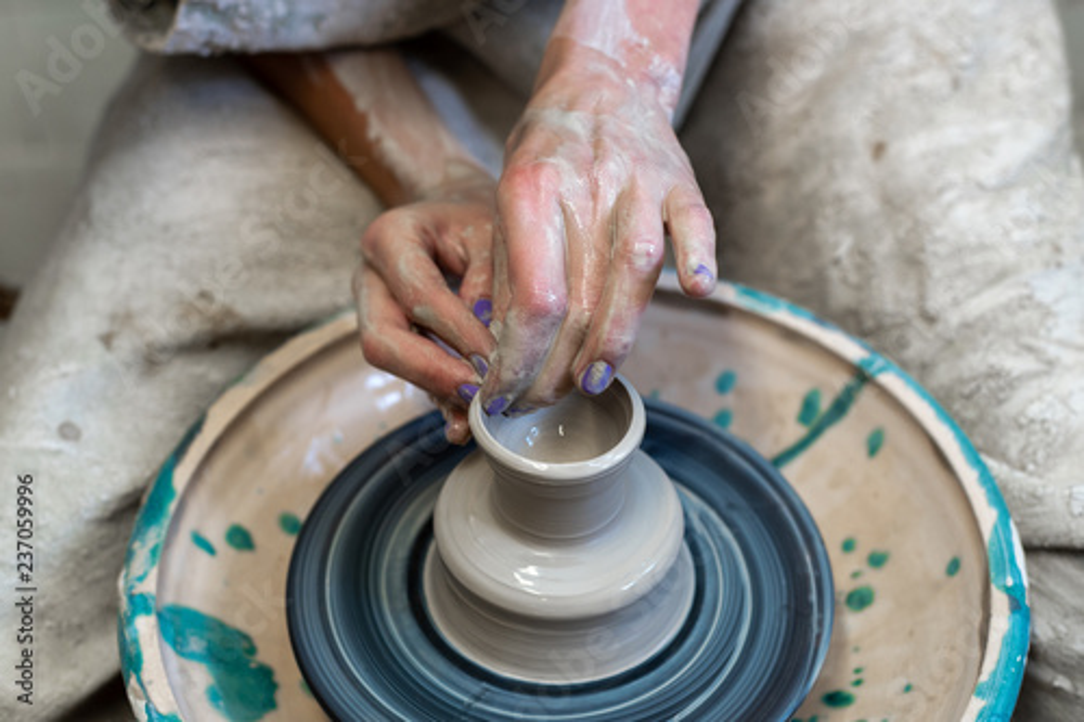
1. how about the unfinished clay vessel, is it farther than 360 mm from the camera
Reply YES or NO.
YES
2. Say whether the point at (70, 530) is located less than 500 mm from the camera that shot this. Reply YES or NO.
NO
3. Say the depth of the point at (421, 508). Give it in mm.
740 mm
